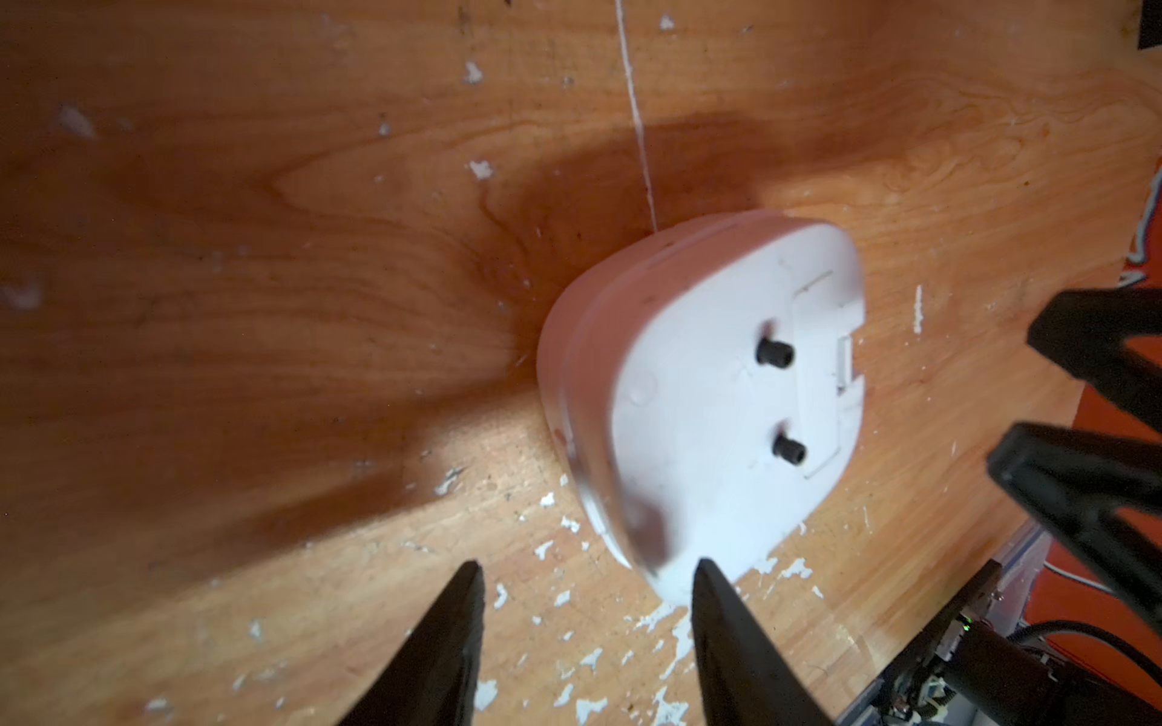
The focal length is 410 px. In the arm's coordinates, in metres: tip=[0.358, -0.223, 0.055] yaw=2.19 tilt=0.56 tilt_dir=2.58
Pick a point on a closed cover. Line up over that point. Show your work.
Closed cover: pixel (817, 384)
Going straight down, the gripper lands at: (532, 502)
Offset right in the image ≈ 0.070 m
Offset up in the image ≈ 0.035 m
Image right, in the arm's axes = (cos(yaw), sin(yaw)) = (cos(2.19), sin(2.19)) = (-0.580, 0.814)
Image up, in the arm's axes = (-sin(yaw), cos(yaw)) = (-0.814, -0.580)
Move = offset right × image right + offset up × image up = 0.070 × (-0.580, 0.814) + 0.035 × (-0.814, -0.580) = (-0.069, 0.037) m
Goal = tip + move = (0.358, -0.223) + (-0.069, 0.037) = (0.289, -0.186) m
Length of the move = √((-0.069)² + 0.037²) = 0.078 m
Already lined up (within 0.02 m)? 0.078 ≥ 0.02, so no
